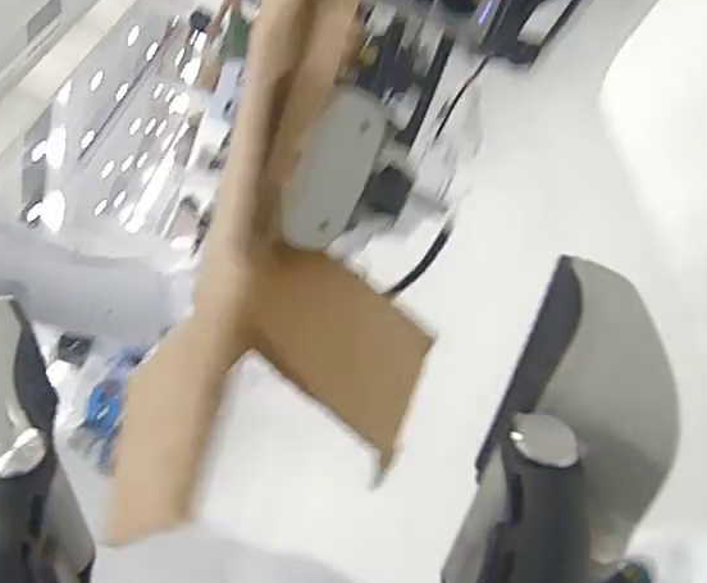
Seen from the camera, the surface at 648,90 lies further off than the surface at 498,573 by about 51 cm.
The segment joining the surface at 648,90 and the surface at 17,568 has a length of 62 cm.
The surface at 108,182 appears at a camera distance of 644 cm.
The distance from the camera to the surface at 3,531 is 7 cm.
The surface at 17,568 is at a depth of 7 cm.
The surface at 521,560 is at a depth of 7 cm.
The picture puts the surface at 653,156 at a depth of 54 cm.
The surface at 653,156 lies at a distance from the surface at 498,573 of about 54 cm.
